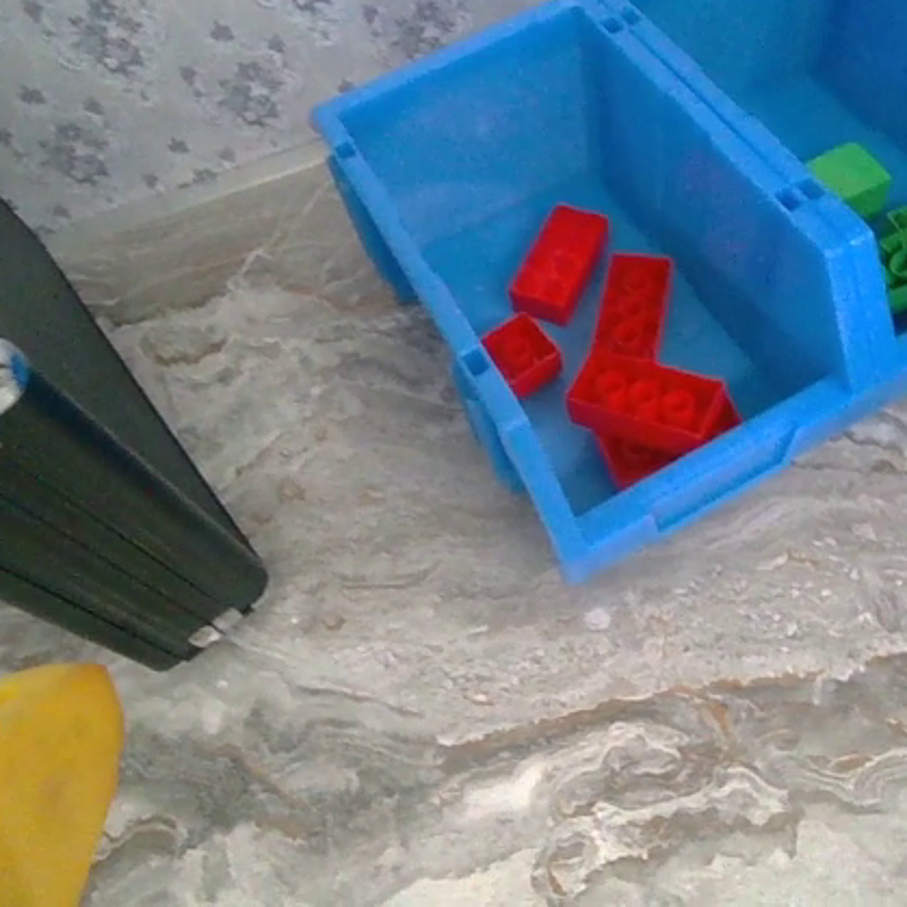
Would packing the green studded plastic brick seen at (843,169) away shrink the tally of items right of the gripper in the camera's view?
[A] yes
[B] no
A

To grab the green studded plastic brick seen at (843,169), should the gripper head left or right in the camera's view?
[A] left
[B] right
B

